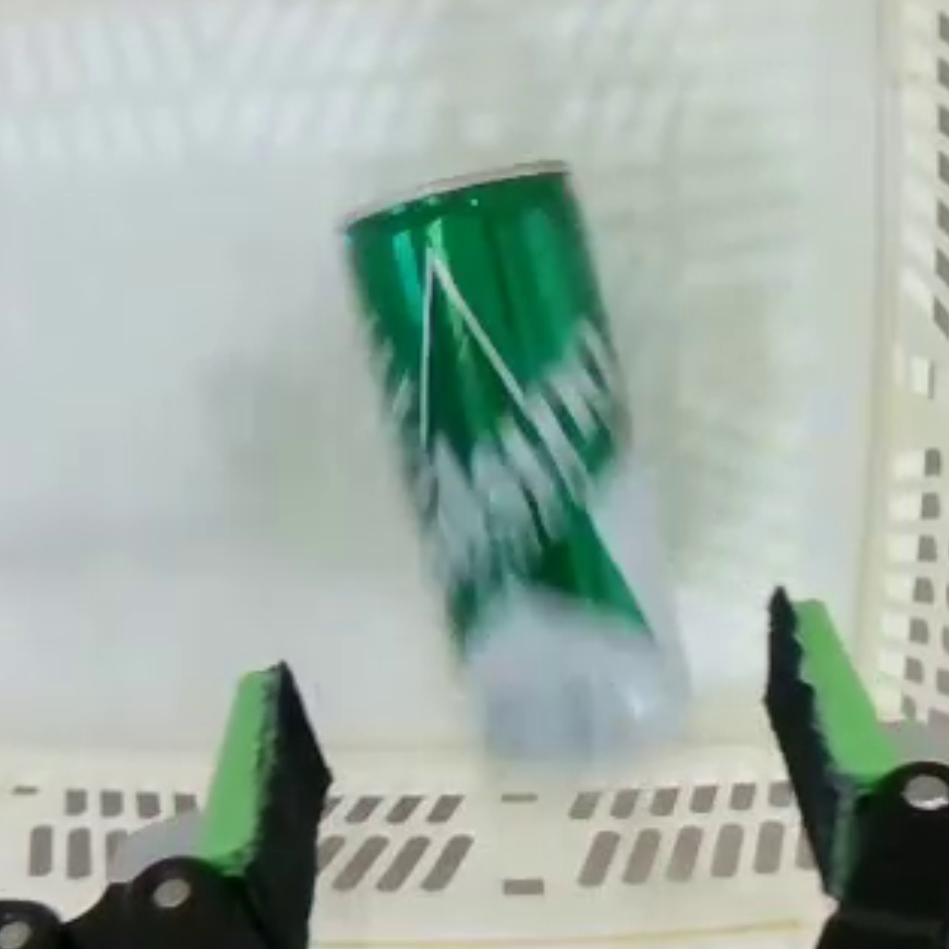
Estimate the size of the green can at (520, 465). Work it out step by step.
True span ≈ 14.2 cm
Endpoints: (451, 188), (593, 754)
Span in the image = √((593 - 451)² + (754 - 188)²) = 584 px
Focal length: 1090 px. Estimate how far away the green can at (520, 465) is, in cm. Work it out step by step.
Depth = focal length × true span / span in the image = 1090 × 14.2 / 584 = 26.5 cm
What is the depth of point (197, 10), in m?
0.273
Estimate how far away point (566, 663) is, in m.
0.258
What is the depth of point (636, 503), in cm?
26.0
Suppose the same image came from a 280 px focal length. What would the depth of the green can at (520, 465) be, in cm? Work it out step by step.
Depth = focal length × true span / span in the image = 280 × 14.2 / 584 = 6.8 cm
